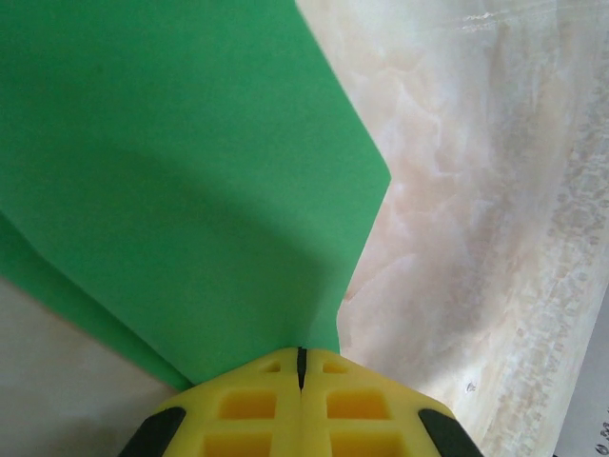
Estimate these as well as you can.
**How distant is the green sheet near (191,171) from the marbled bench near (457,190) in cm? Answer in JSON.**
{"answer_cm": 11}

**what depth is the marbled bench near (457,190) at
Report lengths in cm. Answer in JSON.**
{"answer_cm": 14}

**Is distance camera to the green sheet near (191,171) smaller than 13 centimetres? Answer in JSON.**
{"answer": true}

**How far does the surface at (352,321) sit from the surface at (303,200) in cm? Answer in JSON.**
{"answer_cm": 4}

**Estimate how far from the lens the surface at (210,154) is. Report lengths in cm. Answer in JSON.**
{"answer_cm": 7}

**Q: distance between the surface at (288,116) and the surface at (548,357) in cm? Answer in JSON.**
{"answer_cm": 36}

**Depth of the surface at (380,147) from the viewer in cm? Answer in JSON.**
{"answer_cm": 10}

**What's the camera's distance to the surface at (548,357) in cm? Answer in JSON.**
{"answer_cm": 33}

